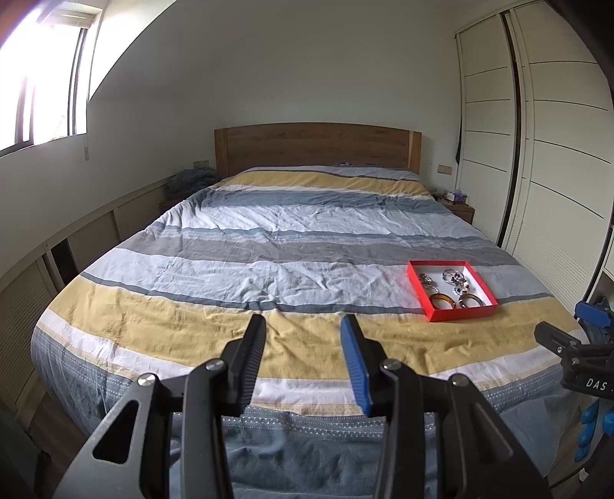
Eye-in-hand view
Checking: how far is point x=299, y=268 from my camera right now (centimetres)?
~64.6 cm
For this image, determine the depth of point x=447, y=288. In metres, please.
~0.557 m
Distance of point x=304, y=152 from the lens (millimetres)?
~1894 mm
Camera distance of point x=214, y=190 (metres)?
~1.517 m
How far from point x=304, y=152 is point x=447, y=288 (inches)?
~67.3 in
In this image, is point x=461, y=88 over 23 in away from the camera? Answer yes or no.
yes
